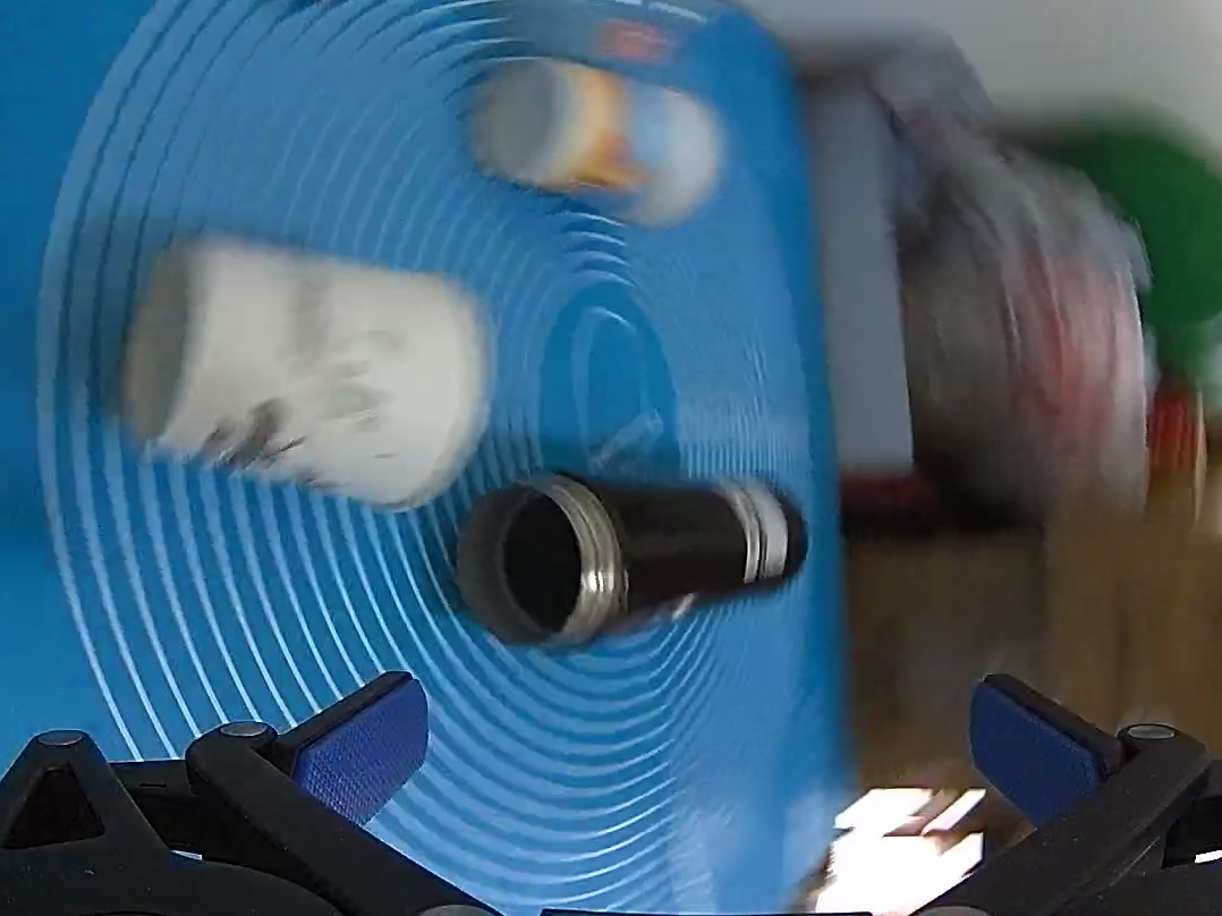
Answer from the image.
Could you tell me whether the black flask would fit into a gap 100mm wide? Yes
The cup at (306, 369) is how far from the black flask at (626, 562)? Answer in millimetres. 152mm
